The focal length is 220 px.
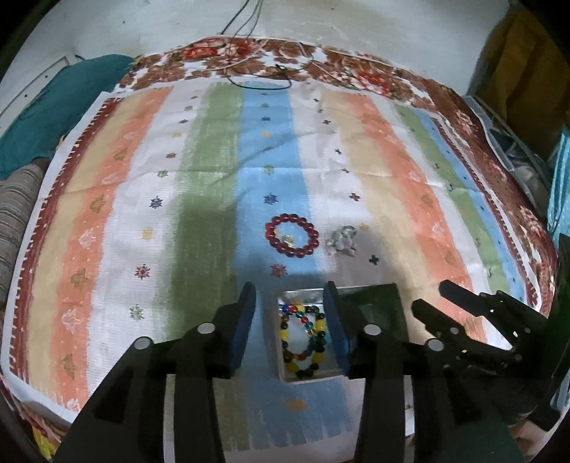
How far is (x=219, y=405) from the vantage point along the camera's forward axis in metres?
0.180

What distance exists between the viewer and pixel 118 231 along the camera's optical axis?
0.853 ft

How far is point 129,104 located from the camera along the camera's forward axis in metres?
0.427

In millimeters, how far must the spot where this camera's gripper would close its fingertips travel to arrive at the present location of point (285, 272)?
153

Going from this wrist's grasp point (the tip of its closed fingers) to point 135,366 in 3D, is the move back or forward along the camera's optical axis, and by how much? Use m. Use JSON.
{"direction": "back", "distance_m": 0.077}

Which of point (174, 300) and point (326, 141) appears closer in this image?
point (174, 300)

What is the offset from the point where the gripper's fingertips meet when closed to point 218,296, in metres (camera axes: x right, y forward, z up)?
(-0.084, 0.116, -0.040)

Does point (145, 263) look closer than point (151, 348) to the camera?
No

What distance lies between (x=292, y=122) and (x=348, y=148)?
0.139m

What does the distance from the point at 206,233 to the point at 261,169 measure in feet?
0.484

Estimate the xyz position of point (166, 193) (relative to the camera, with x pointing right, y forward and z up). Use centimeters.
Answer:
(-19.7, 30.8, 6.7)

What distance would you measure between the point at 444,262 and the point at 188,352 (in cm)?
42.0

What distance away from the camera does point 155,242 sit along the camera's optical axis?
0.266m

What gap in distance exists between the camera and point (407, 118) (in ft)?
1.932

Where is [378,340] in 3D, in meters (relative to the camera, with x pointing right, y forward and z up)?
(0.034, 0.071, -0.040)

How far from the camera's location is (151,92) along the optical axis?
1.509 feet

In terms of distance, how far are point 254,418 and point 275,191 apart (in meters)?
0.320

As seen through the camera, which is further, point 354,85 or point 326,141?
point 354,85

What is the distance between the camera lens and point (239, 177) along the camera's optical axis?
13.62 inches

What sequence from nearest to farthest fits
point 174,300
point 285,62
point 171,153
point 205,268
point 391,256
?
point 174,300 < point 205,268 < point 391,256 < point 171,153 < point 285,62

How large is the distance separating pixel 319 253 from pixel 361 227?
0.281 ft

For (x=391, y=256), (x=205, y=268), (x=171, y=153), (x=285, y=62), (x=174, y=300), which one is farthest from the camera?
(x=285, y=62)

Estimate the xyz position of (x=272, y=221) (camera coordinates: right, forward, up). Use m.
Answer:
(-0.023, 0.316, 0.019)

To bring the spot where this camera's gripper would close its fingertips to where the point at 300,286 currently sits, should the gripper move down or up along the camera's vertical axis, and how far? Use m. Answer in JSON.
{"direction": "down", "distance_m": 0.032}

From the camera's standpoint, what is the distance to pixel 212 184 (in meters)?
0.332

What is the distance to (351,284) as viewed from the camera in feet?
0.946

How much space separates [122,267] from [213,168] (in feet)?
0.715
